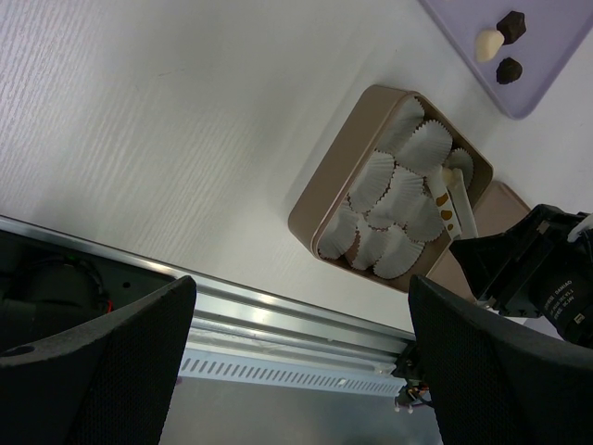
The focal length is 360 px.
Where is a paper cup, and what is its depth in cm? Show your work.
Location: (372, 184)
Edge pixels: (355, 209), (390, 155)
Size in pixels = √((390 − 355)² + (209 − 155)²) = 64 px
Real size ≈ 6.7 cm
Depth = focal length × real size / size in pixels = 360 × 6.7 / 64 = 37.7 cm
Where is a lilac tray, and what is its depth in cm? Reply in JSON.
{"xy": [559, 23], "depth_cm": 44.4}
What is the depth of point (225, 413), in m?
0.478
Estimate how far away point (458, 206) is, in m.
0.436
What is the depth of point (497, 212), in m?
0.560
